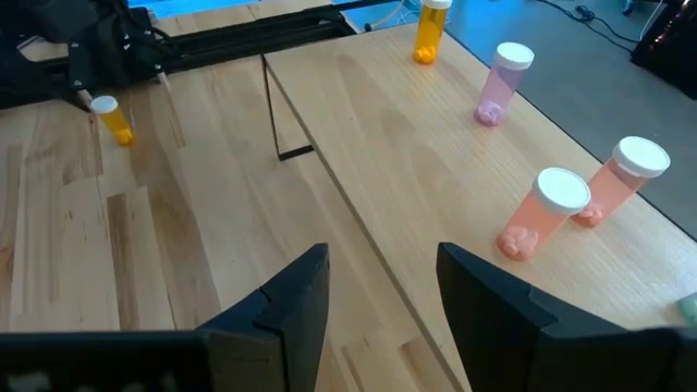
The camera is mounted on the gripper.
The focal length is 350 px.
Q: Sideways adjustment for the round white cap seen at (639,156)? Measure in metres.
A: 0.148 metres right
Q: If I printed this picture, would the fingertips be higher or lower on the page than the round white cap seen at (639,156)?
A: Lower
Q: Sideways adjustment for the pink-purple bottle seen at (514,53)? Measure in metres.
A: 0.103 metres right
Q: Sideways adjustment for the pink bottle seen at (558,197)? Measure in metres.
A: 0.089 metres right
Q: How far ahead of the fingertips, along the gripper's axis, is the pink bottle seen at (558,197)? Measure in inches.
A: Roughly 2.6 inches
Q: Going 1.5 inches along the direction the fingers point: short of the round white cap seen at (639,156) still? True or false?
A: True
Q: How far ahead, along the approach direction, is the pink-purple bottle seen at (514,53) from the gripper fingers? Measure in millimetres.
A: Roughly 175 millimetres
